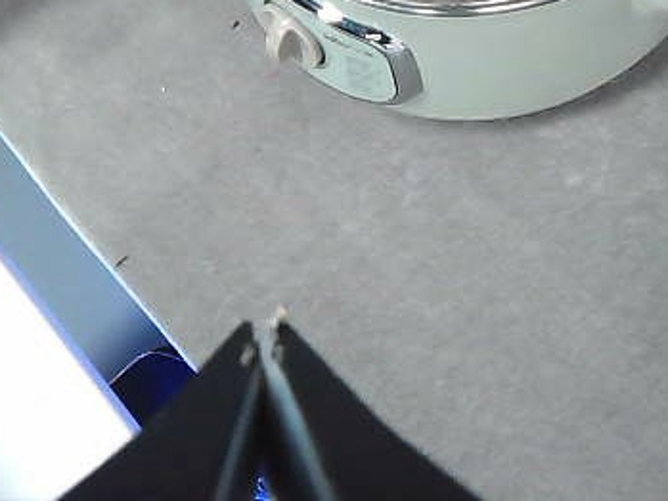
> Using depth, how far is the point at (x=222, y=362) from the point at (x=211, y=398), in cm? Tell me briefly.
About 1.1 cm.
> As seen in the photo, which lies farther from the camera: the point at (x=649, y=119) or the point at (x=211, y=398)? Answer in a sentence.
The point at (x=649, y=119) sits farther back.
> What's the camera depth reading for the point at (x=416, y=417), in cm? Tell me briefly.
Roughly 44.1 cm from the viewpoint.
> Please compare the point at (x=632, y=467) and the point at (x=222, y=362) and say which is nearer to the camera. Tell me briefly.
Looks like the point at (x=222, y=362).
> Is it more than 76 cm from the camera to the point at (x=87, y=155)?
No
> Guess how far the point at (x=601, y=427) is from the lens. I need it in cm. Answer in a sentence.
Its depth is about 42.8 cm.
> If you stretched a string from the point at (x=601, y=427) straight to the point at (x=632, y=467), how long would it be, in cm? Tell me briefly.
Best guess: 2.1 cm.
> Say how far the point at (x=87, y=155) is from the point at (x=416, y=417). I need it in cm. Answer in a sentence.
My estimate is 23.9 cm.
